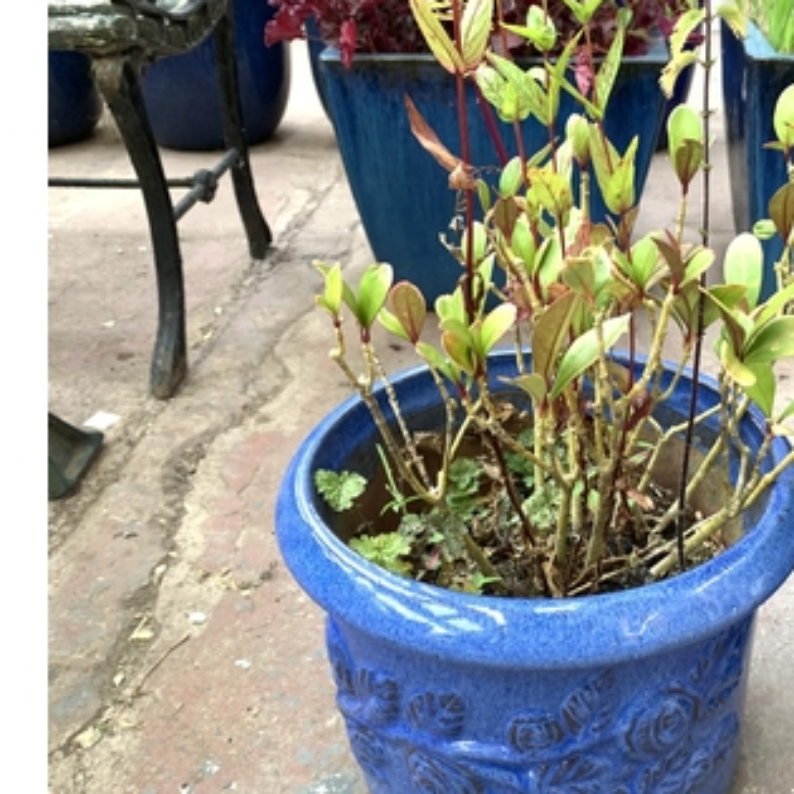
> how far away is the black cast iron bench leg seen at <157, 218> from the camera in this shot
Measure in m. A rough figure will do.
1.8m
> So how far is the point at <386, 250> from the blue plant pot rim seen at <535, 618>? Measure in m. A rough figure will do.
1.0m
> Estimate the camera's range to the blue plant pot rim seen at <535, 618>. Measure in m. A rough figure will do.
1.0m
